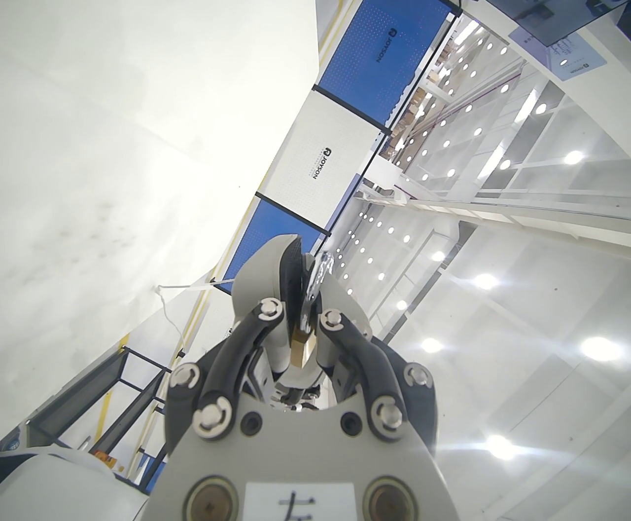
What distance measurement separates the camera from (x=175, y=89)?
18.7cm

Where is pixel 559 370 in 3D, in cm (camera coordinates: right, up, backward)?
(343.4, -149.6, -291.0)

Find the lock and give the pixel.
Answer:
(317, 279)

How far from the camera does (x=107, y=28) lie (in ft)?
0.37

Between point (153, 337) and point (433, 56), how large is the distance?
4427mm

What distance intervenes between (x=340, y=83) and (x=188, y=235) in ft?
9.95

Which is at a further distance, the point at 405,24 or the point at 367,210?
the point at 367,210

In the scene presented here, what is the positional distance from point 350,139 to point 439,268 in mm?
3166

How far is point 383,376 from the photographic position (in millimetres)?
71

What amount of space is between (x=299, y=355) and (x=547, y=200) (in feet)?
14.79

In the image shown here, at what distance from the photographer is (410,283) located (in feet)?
16.44

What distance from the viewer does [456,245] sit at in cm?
441.8

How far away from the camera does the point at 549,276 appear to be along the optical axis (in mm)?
3152

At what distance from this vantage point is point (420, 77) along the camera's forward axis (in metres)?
2.56

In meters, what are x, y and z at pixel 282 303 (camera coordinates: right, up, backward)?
(-0.010, -0.018, -0.099)

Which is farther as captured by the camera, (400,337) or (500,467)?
(400,337)

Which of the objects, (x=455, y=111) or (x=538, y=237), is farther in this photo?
(x=455, y=111)

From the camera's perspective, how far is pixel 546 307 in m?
3.08
